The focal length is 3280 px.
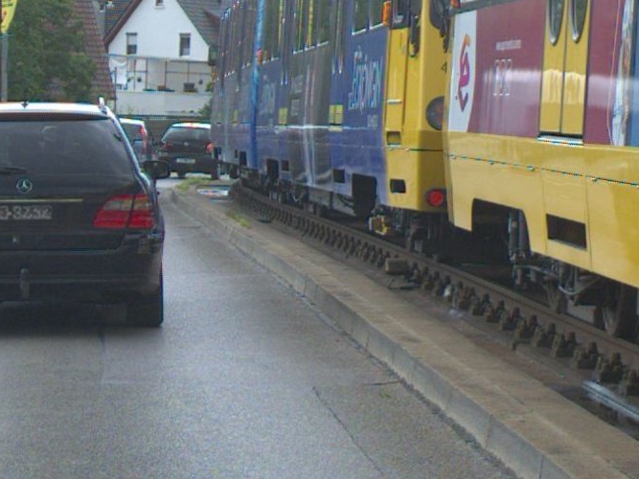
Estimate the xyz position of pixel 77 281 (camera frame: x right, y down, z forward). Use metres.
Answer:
(-1.46, 0.25, 19.85)

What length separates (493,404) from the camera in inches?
587

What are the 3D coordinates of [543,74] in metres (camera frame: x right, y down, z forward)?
(1.17, -0.86, 17.25)

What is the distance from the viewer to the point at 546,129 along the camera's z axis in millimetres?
16991

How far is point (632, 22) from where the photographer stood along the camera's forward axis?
47.0 feet

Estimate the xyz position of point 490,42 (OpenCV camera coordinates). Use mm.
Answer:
(1024, -1168, 19701)

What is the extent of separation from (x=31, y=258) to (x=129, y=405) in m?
3.58

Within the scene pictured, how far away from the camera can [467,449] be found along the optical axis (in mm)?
14543

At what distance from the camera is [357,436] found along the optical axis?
15.2 metres

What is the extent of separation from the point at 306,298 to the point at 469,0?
5179 millimetres

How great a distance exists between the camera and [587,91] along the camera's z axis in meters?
15.4

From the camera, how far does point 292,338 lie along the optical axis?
20900 millimetres

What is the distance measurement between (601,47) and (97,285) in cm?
546

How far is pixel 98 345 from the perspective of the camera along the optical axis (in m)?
20.3

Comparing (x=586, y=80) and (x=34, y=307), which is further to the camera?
(x=34, y=307)

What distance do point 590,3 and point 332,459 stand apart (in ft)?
9.64

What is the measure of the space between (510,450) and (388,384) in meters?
3.76

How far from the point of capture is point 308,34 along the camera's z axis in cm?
3677

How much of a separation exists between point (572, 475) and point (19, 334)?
9.35 meters
